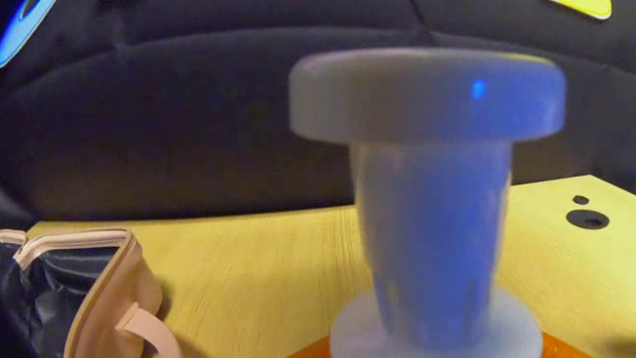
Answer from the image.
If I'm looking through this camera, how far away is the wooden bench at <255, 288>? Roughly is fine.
278 millimeters
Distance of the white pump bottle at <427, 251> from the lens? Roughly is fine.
54 millimeters
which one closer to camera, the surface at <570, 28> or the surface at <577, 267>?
the surface at <577, 267>
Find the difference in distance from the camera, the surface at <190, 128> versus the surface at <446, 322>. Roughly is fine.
276 millimeters
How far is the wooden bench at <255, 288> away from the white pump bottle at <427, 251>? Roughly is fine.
259 millimeters
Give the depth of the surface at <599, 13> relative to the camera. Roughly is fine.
251 millimeters
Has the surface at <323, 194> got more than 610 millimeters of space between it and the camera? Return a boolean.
false
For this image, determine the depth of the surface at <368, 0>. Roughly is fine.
269 millimeters
